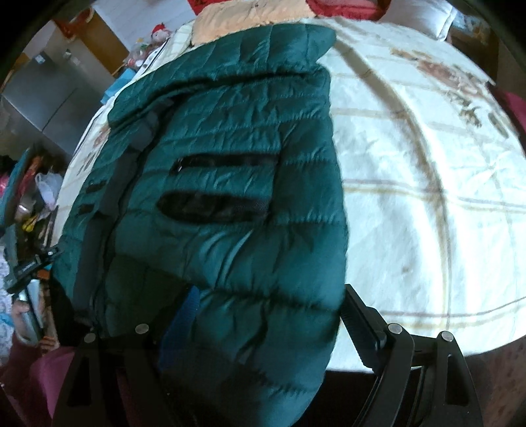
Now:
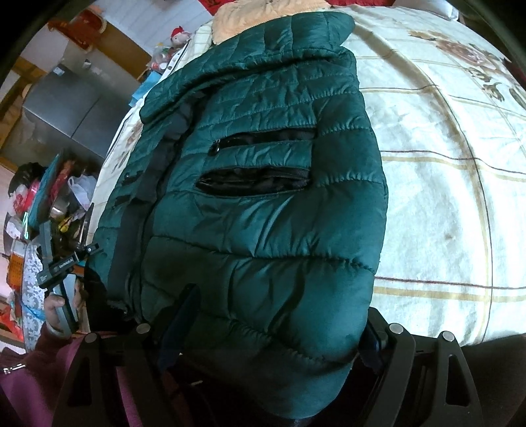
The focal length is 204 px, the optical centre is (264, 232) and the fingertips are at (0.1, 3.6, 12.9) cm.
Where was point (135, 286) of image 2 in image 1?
[100, 305]
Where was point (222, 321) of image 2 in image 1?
[185, 348]
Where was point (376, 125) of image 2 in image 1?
[343, 152]
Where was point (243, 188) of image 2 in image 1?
[203, 215]
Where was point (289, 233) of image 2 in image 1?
[250, 273]
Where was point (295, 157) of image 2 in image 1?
[256, 186]
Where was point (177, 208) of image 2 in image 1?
[138, 228]
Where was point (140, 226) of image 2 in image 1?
[102, 243]
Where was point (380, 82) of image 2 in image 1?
[353, 104]
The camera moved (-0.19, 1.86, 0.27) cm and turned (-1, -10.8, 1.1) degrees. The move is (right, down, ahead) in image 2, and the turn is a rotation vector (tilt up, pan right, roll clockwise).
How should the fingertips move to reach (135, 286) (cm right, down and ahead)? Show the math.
In image 1: (100, 305)
Lens distortion: too large to triangulate
Depth by eye ≈ 18.4 cm
Right of the camera ≈ -14.0 cm
Down from the camera ≈ 5.8 cm
From the fingertips = (right, down, depth) - fingertips = (-14.0, 5.8, 18.4) - (0.1, 3.6, 12.9) = (-14.1, 2.2, 5.5) cm
Between the fingers? no
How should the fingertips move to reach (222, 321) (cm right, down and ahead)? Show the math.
In image 1: (185, 348)
Lens distortion: too large to triangulate
Depth by eye ≈ 11.7 cm
Right of the camera ≈ -2.7 cm
Down from the camera ≈ 5.5 cm
From the fingertips = (right, down, depth) - fingertips = (-2.7, 5.5, 11.7) - (0.1, 3.6, 12.9) = (-2.8, 1.9, -1.2) cm
Between the fingers? maybe
